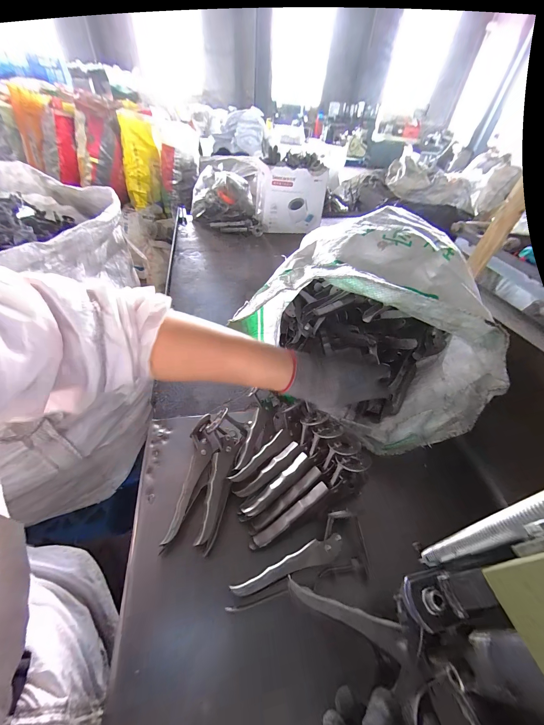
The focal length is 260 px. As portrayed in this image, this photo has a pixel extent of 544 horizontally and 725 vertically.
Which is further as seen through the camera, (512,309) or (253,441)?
(512,309)

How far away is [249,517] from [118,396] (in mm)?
627

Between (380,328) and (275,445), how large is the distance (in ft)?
1.132

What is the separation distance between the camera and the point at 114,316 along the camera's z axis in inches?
8.83

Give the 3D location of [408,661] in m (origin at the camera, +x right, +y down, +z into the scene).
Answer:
(0.116, 0.254, 0.223)

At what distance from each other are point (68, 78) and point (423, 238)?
1659 mm

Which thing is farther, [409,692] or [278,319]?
[278,319]

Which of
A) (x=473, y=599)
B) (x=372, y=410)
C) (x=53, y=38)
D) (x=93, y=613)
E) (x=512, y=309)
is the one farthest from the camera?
(x=53, y=38)

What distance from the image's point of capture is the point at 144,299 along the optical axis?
0.254 m

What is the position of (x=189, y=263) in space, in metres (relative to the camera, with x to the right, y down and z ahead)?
(-0.273, -0.331, 0.873)

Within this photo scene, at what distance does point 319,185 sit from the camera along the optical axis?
3.422ft

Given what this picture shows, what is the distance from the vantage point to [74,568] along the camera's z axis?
0.335 m

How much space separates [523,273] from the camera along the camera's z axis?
104.7 centimetres

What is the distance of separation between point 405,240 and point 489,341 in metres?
0.173

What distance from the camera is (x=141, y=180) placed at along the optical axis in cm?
146.1

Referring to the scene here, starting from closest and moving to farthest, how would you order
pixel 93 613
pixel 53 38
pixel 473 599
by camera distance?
pixel 473 599
pixel 93 613
pixel 53 38

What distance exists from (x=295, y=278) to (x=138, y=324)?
19.4cm

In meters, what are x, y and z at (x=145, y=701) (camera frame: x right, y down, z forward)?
(-0.127, 0.344, 0.266)

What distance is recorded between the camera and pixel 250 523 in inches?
13.04

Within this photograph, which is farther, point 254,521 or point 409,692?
point 254,521

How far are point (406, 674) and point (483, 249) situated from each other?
106.5 centimetres

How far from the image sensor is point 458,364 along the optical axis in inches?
14.45

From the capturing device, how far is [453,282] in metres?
0.349
